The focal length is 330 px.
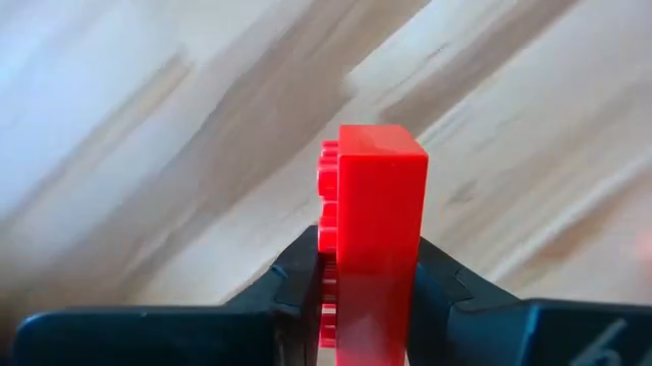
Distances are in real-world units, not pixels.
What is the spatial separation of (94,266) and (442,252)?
0.167 m

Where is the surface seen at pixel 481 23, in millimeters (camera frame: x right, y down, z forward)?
(70, -74, 149)

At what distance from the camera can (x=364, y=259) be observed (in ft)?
0.255

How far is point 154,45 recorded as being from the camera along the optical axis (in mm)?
144

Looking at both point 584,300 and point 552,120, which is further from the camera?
point 584,300

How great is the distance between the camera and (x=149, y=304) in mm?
173

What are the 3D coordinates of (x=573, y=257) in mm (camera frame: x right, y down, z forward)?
(130, 38, 174)

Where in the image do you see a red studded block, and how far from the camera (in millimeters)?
[376, 193], 72 millimeters

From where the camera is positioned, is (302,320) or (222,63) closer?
(302,320)

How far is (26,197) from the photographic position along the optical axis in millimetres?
155

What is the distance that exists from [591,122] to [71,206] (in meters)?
0.255

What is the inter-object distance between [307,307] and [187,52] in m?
0.128

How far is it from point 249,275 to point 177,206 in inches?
1.92

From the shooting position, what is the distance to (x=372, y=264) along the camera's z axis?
7.8 centimetres

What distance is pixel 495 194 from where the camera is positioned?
6.50 inches

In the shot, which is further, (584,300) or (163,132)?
(584,300)

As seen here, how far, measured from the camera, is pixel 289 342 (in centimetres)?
5.4

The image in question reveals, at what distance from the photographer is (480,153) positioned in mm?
161
